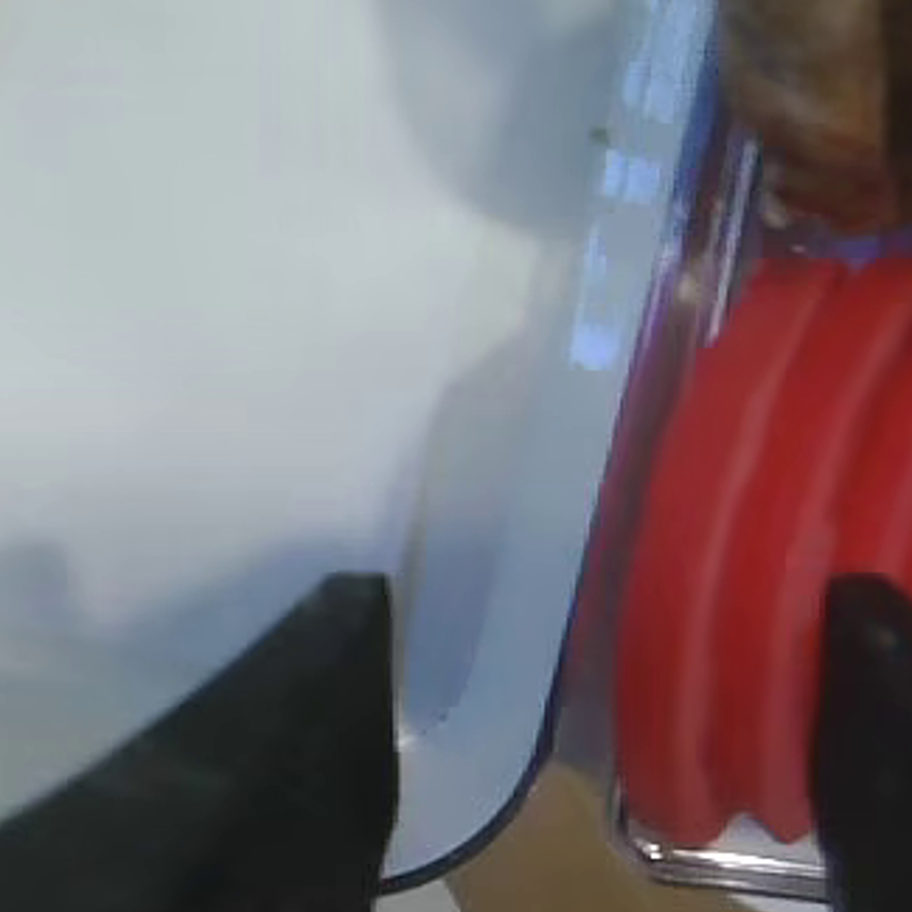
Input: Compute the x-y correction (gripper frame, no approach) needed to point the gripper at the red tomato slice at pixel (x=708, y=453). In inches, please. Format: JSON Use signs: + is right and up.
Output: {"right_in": 0.5, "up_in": 0.0}
